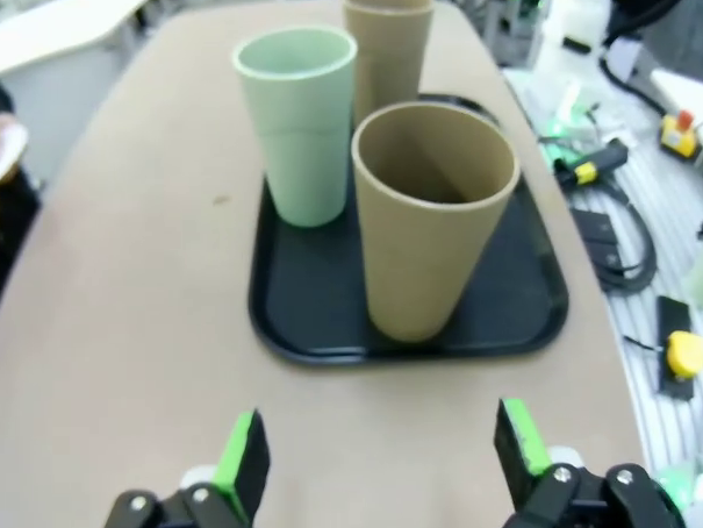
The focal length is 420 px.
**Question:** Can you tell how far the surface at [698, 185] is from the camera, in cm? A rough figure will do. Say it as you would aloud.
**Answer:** sixty-five centimetres

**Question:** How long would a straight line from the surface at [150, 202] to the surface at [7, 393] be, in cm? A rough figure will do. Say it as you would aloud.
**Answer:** twenty-four centimetres

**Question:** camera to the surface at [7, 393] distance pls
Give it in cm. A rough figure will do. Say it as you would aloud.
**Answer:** twenty-eight centimetres

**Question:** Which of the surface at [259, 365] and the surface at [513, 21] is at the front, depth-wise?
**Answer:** the surface at [259, 365]

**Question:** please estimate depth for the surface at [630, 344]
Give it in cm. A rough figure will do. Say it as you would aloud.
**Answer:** forty-six centimetres

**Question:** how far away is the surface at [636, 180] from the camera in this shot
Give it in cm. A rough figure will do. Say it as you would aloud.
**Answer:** sixty-four centimetres

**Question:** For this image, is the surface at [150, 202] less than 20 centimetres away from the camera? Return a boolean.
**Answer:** false

